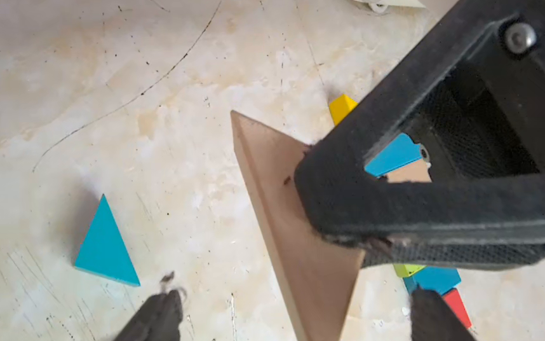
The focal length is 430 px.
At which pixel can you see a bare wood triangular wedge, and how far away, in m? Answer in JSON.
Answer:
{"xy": [300, 239], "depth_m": 0.095}

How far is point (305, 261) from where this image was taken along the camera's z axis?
0.311 feet

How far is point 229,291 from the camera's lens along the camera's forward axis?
32.8 centimetres

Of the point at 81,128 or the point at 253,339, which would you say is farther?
the point at 253,339

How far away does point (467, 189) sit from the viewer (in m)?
0.090

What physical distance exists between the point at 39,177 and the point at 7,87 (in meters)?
0.063

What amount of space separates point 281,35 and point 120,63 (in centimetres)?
15.0

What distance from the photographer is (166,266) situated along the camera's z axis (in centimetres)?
31.3

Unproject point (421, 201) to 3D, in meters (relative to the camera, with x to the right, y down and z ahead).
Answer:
(0.031, 0.005, 0.090)

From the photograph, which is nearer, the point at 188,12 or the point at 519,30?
the point at 519,30

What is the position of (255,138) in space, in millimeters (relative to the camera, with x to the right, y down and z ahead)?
(-4, -8, 100)

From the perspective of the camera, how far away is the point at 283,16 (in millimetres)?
399

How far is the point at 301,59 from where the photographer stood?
15.62 inches

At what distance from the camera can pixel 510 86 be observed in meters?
0.102

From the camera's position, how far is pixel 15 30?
0.300 m

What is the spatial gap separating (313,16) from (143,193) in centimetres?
23.0

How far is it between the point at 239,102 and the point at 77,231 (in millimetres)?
149

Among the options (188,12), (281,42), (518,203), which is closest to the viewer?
(518,203)
